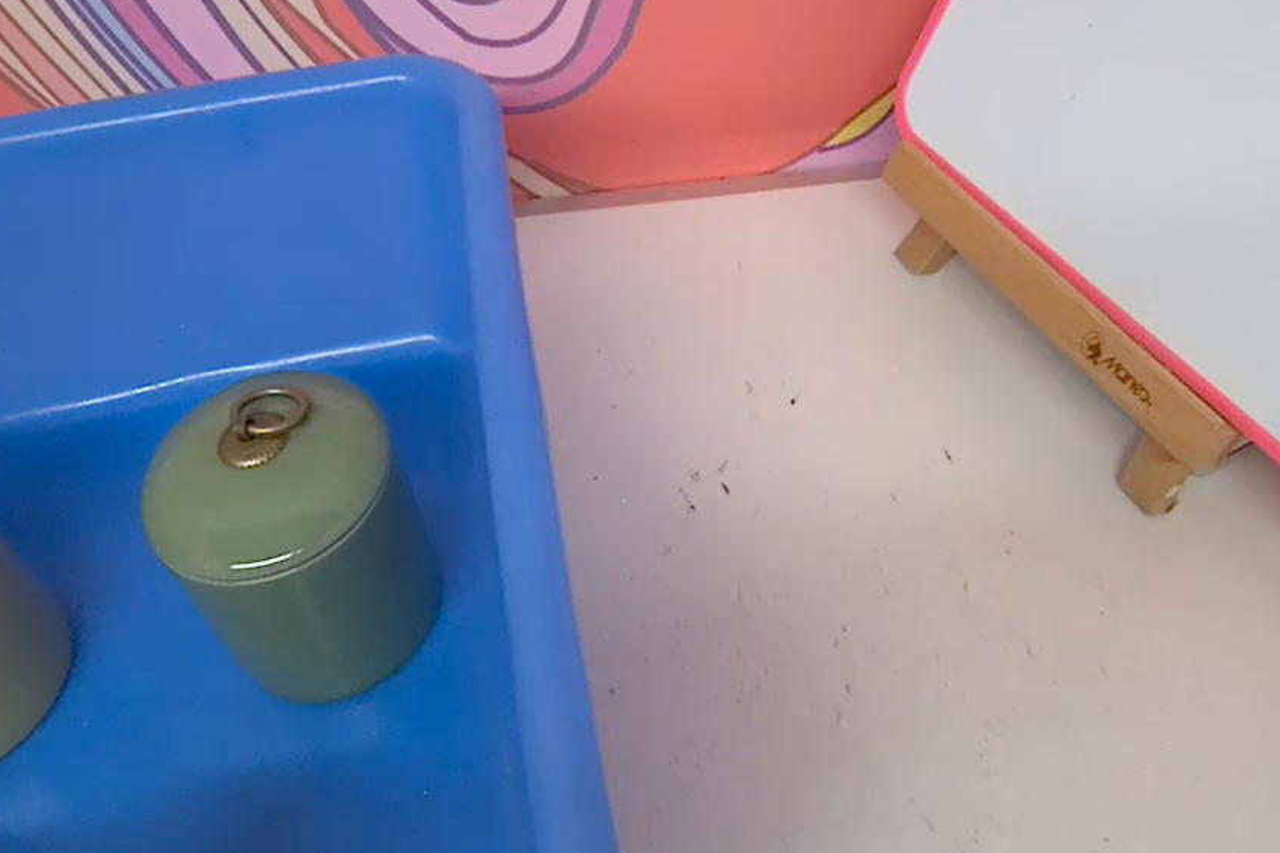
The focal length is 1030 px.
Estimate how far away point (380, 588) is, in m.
0.357
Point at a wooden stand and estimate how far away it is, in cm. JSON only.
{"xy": [1190, 437], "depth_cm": 38.7}
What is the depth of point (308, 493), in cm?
33.0
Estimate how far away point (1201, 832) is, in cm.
34.5
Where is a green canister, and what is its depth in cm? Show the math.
Location: (282, 519)
Edges: (234, 387), (345, 697)
Size in the image = √((345 − 234)² + (697 − 387)²) = 329 px
Real size ≈ 11.0 cm
Distance = focal length × real size ÷ size in the image = 1030 × 11.0 ÷ 329 = 34.4 cm
